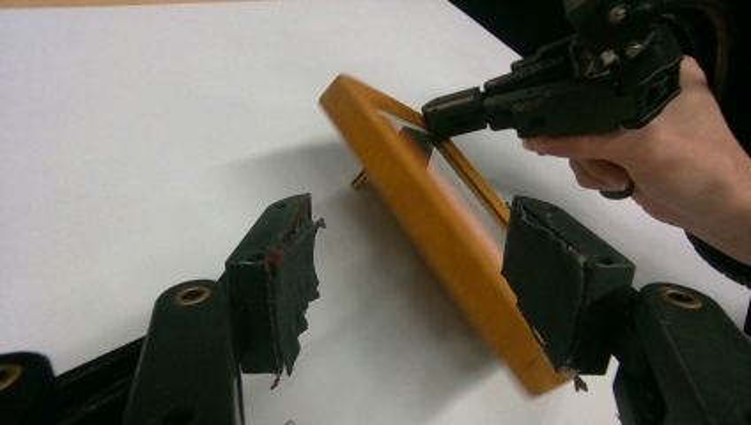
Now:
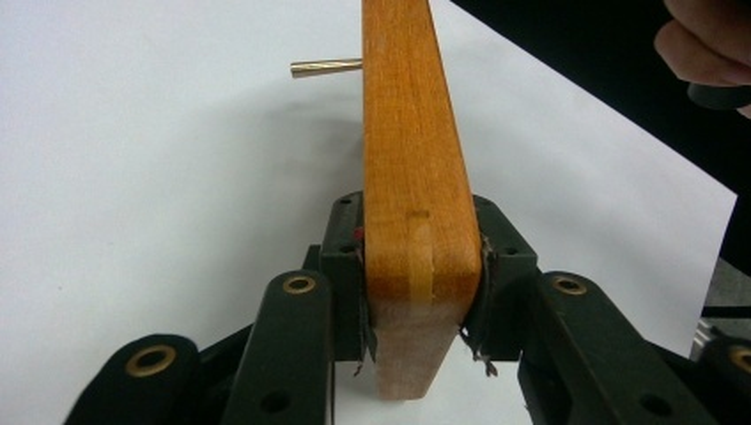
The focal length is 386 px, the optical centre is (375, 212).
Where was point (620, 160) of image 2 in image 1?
hidden
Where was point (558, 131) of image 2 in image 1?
hidden
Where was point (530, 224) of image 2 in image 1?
[621, 231]
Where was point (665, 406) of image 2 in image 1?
on the gripper
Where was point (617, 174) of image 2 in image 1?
hidden
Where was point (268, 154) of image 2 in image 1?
hidden
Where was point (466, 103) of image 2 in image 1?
hidden
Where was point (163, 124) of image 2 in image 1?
hidden
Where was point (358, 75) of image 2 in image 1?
hidden
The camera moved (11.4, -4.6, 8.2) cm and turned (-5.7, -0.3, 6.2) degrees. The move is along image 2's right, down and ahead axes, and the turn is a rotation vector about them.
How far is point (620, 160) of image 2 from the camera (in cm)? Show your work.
In image 1: hidden, so can't triangulate
Estimated depth ≈ 31.1 cm
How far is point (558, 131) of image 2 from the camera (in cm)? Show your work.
In image 1: hidden, so can't triangulate
Estimated depth ≈ 31.3 cm
